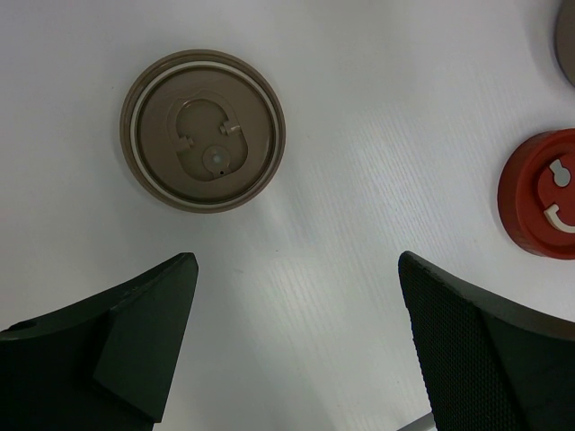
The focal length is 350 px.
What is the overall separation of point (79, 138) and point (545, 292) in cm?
41.2

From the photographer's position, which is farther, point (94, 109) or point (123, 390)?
point (94, 109)

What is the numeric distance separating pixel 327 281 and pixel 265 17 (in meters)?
0.209

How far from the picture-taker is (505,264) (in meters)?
0.311

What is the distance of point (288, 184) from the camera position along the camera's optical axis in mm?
274

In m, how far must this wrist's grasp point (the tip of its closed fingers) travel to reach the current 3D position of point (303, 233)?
0.130

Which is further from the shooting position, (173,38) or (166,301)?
(173,38)

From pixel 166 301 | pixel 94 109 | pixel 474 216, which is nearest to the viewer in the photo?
pixel 166 301

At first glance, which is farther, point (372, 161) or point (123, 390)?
point (372, 161)

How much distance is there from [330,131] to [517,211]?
17.2cm

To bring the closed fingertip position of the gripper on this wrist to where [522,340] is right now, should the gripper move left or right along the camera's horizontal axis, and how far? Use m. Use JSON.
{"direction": "right", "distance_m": 0.043}

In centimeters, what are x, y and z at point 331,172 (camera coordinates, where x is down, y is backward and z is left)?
(-3.4, -27.9, -3.1)

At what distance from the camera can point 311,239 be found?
280 mm

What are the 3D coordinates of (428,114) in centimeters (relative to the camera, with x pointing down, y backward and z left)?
(-8.4, -28.8, -11.2)

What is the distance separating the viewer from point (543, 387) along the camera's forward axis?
0.062 metres

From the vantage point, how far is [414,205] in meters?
0.292

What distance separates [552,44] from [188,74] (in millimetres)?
310

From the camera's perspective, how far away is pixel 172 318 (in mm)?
122

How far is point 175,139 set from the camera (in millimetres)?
251

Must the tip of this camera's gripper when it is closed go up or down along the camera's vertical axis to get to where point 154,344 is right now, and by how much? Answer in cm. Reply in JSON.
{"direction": "down", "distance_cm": 2.1}

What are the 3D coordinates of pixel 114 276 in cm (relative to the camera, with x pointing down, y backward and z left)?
(4.5, -25.9, 13.2)

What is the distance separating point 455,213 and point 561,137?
106 millimetres

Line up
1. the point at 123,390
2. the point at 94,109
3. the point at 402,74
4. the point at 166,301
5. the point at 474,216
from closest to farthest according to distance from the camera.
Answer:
the point at 123,390
the point at 166,301
the point at 94,109
the point at 402,74
the point at 474,216

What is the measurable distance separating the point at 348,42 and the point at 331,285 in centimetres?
19.3

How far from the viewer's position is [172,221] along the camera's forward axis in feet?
0.861

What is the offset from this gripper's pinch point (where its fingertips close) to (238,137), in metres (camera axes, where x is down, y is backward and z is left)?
(-0.077, -0.110, 0.040)

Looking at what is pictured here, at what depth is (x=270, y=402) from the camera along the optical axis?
28.5cm
